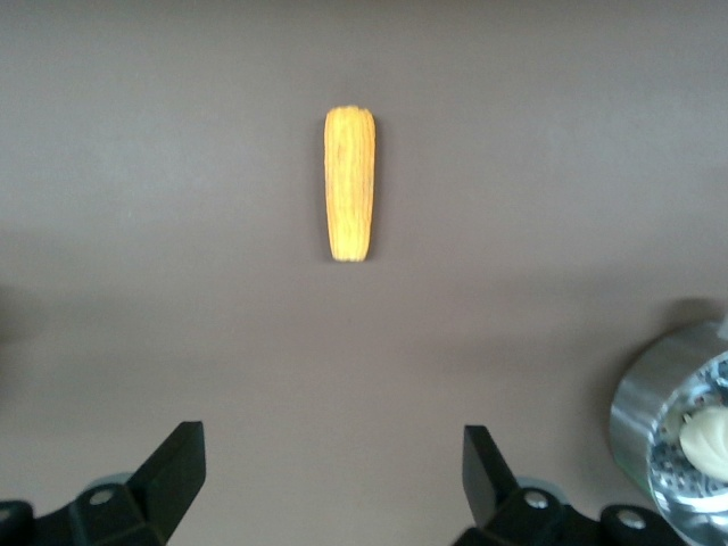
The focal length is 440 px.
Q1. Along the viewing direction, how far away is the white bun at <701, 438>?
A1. 49.9 centimeters

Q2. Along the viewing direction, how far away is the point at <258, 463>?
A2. 54.0 centimeters

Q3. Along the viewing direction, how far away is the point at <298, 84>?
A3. 46.6 centimeters

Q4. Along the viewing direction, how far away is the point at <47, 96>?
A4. 47.2 centimeters

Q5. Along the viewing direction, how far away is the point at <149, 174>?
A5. 48.4 centimeters

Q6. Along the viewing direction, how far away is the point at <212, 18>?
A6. 45.6 centimeters

